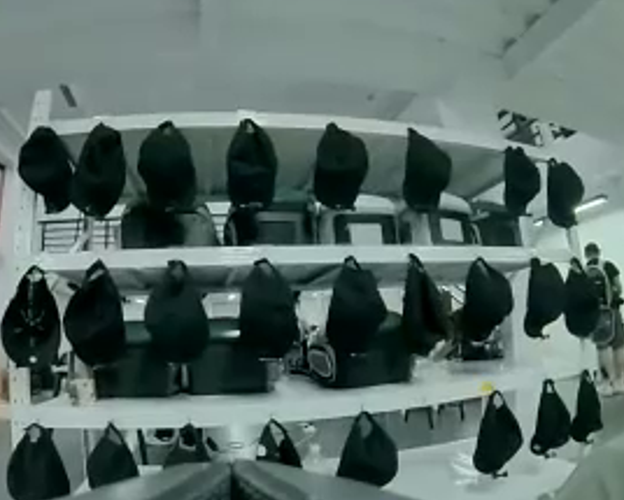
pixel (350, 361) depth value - 106.6 cm.
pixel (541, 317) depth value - 113.4 cm.
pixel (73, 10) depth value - 137.9 cm.
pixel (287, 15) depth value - 176.4 cm.
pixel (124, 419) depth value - 71.9 cm.
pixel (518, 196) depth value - 122.9 cm.
